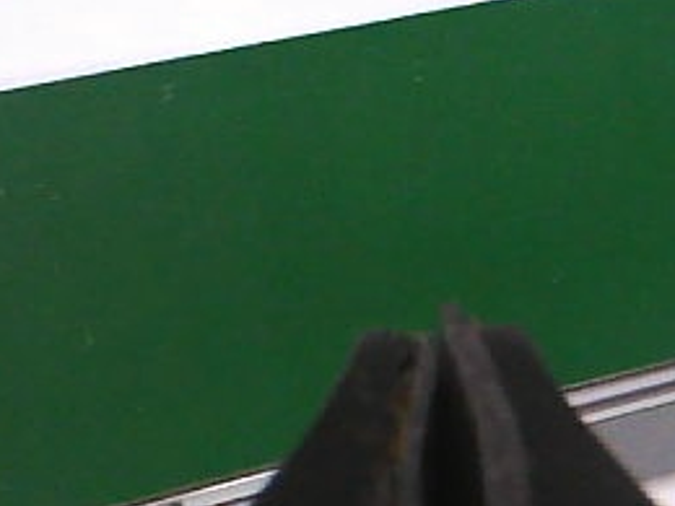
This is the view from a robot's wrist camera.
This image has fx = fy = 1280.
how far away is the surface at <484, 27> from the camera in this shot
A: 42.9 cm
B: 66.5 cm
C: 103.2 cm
A
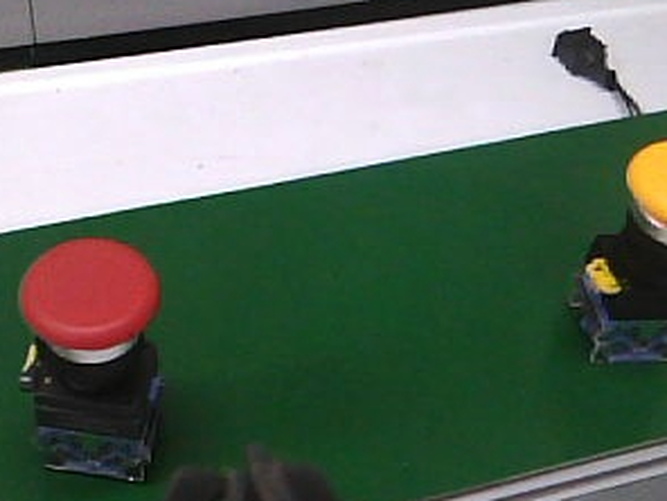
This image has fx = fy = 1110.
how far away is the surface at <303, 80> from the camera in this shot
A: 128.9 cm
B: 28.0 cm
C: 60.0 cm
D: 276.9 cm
C
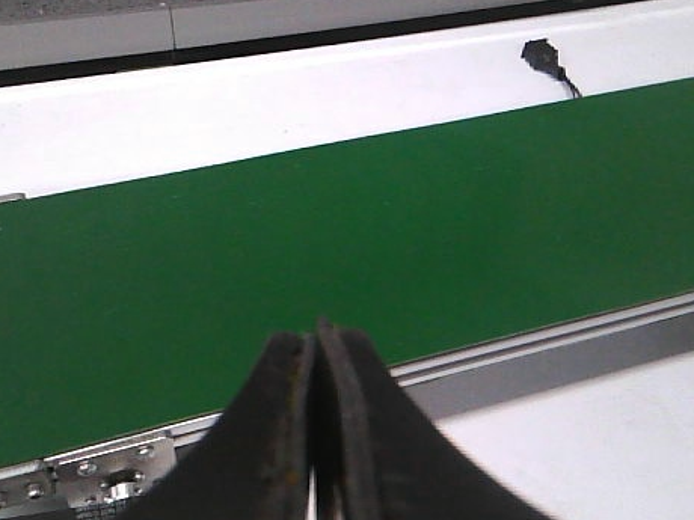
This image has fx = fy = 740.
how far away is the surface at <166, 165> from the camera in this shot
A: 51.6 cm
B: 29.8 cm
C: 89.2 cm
A
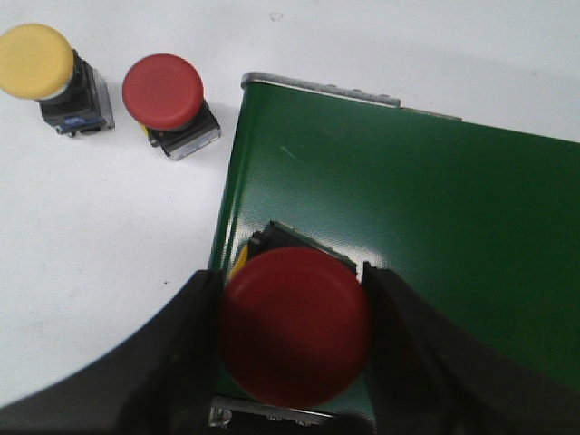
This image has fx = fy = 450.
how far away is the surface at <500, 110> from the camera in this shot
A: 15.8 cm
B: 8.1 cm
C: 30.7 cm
C
